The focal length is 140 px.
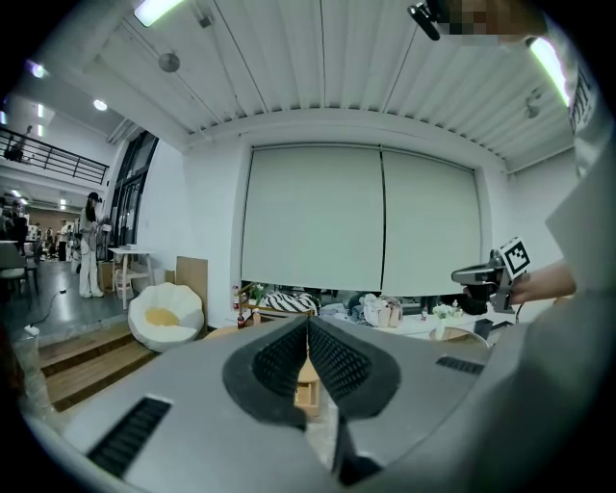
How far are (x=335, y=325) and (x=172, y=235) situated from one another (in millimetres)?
2609

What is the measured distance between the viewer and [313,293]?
189.0cm

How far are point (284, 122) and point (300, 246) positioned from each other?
1.535m

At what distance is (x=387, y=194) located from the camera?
1.613 meters

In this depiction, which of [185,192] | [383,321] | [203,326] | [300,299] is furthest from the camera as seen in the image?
[185,192]

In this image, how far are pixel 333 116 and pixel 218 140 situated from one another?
5.363 ft

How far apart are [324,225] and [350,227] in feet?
1.001

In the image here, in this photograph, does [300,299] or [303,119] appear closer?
[300,299]

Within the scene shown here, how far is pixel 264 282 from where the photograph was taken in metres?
1.746

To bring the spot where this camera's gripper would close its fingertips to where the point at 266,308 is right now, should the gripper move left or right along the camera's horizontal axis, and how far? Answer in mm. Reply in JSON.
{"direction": "left", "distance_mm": 379}

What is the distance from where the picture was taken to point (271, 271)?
1.736 metres

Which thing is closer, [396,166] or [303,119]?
[303,119]

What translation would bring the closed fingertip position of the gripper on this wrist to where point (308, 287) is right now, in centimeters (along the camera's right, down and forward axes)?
(-0.1, 43.3, 158.0)

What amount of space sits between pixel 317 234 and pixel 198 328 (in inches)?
70.05

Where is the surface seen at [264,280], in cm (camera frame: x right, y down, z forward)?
(-54.4, 42.5, 174.5)

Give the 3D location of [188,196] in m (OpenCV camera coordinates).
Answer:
(-1.718, -0.716, 1.681)

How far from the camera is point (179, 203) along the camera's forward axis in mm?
1700

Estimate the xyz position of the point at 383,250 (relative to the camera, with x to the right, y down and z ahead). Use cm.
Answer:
(89.8, 5.0, 161.1)

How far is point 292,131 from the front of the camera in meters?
1.558

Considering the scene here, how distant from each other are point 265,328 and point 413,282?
2034mm

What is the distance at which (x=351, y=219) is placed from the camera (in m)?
1.649

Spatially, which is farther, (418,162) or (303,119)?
(418,162)

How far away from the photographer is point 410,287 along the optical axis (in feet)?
5.125

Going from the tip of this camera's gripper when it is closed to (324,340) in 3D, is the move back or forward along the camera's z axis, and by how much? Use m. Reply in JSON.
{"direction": "back", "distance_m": 0.022}

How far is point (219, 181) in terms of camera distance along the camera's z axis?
1.618 meters

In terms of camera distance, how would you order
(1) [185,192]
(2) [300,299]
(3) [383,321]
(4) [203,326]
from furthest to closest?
(1) [185,192]
(4) [203,326]
(3) [383,321]
(2) [300,299]

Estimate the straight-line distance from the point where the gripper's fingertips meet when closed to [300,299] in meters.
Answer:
1.194
